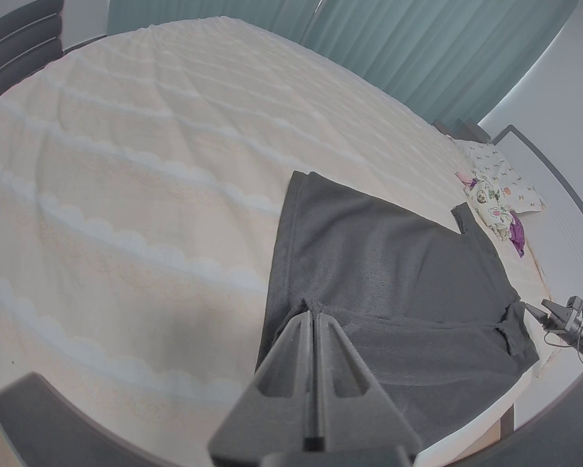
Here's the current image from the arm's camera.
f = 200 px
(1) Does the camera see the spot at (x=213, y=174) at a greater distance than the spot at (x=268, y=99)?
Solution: no
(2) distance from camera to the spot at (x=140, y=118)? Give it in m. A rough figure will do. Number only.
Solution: 0.18
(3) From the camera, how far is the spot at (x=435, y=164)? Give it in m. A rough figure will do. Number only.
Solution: 0.54
